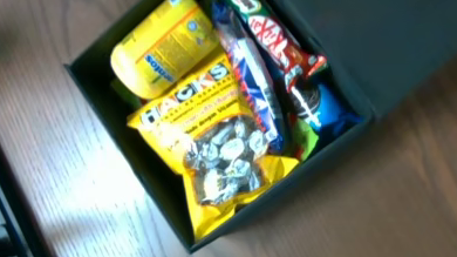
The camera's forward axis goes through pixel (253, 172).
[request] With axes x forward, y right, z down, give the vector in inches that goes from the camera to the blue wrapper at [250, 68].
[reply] [12.0, -0.1, -3.3]
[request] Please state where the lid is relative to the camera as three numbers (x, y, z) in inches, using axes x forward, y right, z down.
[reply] [10.4, 4.4, -4.5]
